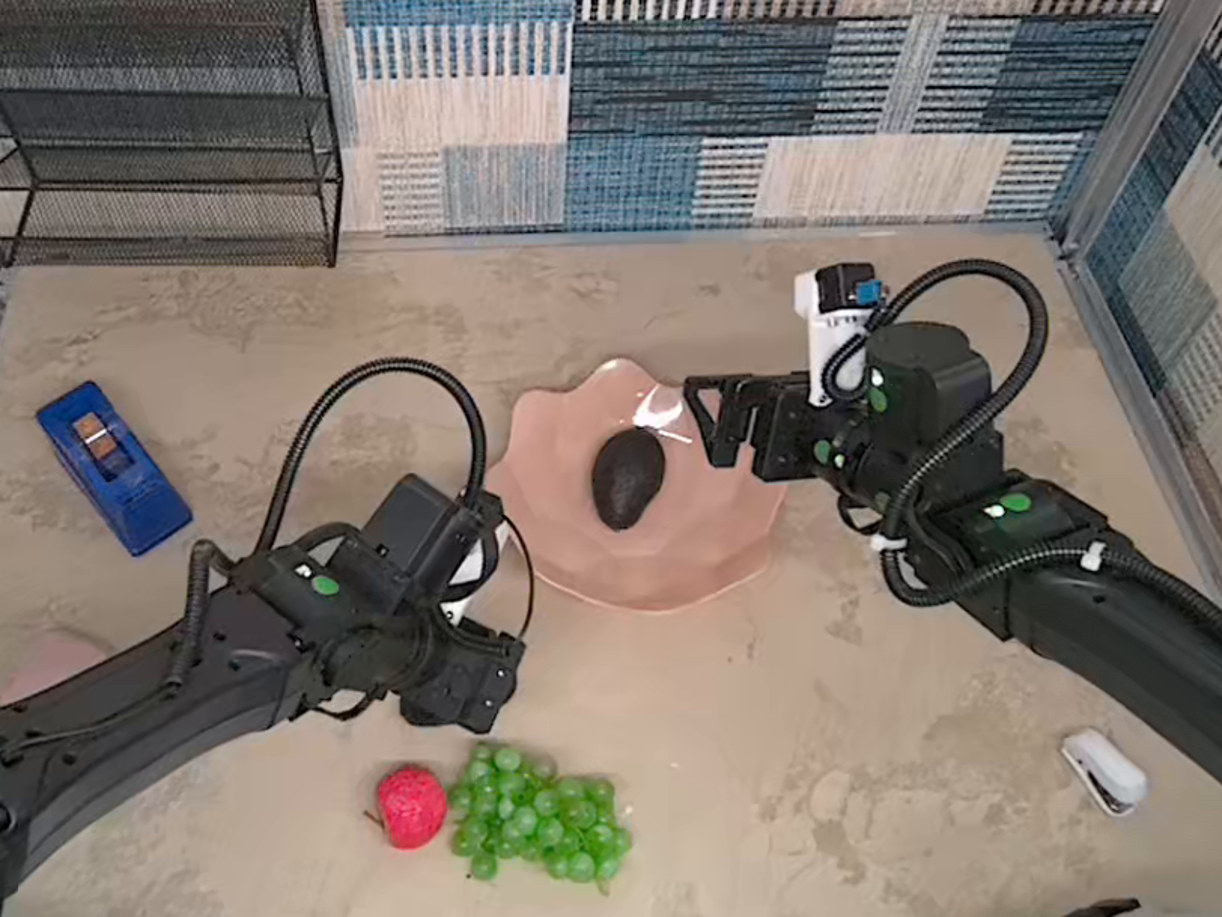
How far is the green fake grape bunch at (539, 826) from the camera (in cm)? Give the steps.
True size ≈ 13.1 cm
Endpoints: (450, 804), (628, 848)
Size in the image = √((628 − 450)² + (848 − 804)²) = 183 px
Focal length ≈ 1140 px
Depth = focal length × true size / size in the image = 1140 × 13.1 / 183 = 81.6 cm
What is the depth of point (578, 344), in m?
1.15
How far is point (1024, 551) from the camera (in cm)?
59.0
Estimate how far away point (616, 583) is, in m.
0.96
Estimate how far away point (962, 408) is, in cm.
63.4
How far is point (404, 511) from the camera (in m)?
0.67
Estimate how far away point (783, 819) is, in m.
0.86
